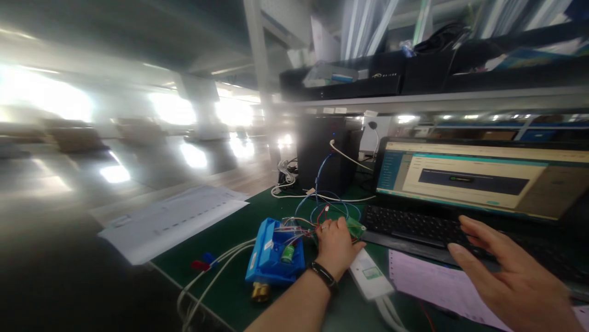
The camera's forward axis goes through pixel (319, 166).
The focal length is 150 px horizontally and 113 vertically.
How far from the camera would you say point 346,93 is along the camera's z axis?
40.0cm

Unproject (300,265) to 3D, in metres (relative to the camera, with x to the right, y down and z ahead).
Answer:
(-0.037, 0.256, 0.284)

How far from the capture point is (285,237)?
35.2cm

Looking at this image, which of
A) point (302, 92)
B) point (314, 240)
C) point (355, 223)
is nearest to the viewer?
point (314, 240)

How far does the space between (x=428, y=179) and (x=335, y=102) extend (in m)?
0.415

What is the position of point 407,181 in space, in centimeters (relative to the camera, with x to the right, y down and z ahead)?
(28.2, 6.1, 46.2)

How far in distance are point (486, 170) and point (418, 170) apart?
149 mm

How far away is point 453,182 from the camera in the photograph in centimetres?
41.6

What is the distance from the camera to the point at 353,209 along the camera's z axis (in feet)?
1.678

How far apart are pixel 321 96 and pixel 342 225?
45.9cm

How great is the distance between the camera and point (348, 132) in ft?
1.593

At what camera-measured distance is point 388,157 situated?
0.462m

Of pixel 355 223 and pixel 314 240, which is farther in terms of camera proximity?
pixel 355 223

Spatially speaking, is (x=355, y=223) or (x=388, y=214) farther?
(x=388, y=214)

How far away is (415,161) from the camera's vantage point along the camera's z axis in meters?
0.430

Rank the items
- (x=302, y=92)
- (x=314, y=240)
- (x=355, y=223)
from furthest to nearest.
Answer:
(x=302, y=92) > (x=355, y=223) > (x=314, y=240)

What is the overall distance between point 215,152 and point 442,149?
9.131 meters

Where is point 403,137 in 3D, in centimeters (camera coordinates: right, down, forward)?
(24.5, -11.3, 42.3)

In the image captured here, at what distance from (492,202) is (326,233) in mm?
469

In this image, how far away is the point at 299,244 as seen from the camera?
13.39 inches

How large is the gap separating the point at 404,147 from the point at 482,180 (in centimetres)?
22.7

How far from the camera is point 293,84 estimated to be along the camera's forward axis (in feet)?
1.414
